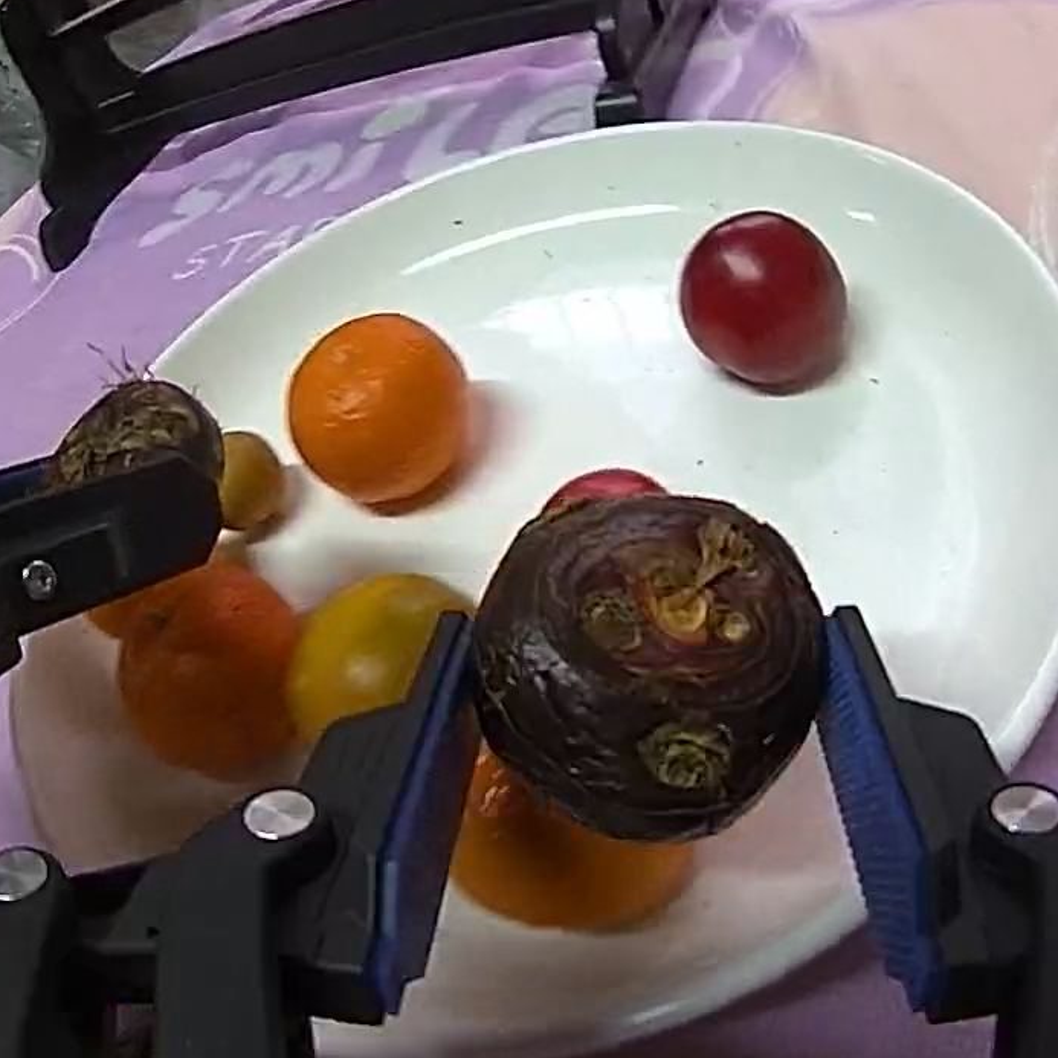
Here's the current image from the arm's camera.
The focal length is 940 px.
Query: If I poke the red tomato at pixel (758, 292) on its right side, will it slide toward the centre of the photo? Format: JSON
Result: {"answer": "yes"}
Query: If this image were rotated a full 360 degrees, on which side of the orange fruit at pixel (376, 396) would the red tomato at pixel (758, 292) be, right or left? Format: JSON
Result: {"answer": "right"}
